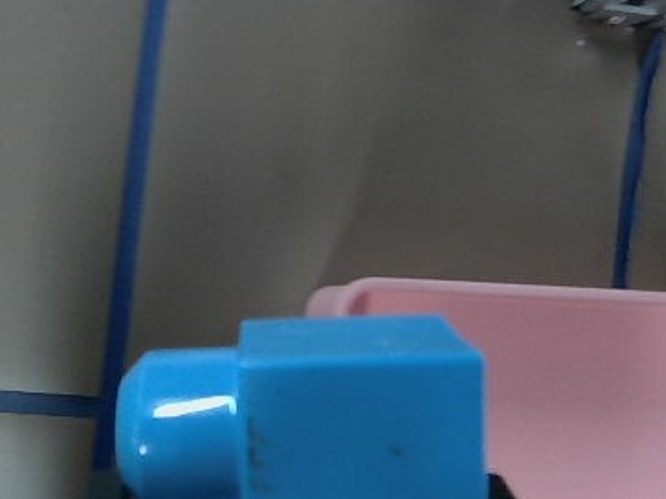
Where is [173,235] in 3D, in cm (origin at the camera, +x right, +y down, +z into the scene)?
(-7.5, -0.6, 39.6)

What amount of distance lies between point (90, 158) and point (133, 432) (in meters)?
0.270

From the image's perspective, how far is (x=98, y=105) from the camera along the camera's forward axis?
387 mm

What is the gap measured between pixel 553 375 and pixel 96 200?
0.236 meters

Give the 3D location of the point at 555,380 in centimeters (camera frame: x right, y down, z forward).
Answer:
(10.7, 6.3, 43.2)

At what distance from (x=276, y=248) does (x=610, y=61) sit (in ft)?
0.629

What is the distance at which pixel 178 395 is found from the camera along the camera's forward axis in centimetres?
14.0

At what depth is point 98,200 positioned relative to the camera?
0.388 meters

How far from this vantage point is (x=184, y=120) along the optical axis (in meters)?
0.395

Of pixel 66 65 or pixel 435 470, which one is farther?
pixel 66 65

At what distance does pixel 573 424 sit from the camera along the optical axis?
17.12 inches

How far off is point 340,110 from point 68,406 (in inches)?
7.45

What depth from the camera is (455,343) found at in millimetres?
137

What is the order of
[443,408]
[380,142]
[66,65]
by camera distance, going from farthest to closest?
[380,142] > [66,65] > [443,408]

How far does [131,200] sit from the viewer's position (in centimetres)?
39.1

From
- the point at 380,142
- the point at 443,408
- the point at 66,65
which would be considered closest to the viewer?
the point at 443,408

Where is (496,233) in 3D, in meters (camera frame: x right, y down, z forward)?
(0.079, -0.008, 0.428)

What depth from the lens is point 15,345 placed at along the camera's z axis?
0.382m

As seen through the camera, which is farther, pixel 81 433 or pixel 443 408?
pixel 81 433

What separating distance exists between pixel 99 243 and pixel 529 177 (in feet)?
0.693

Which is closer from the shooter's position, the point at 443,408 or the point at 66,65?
the point at 443,408

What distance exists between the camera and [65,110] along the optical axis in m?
0.384

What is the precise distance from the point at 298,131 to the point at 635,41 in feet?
0.582
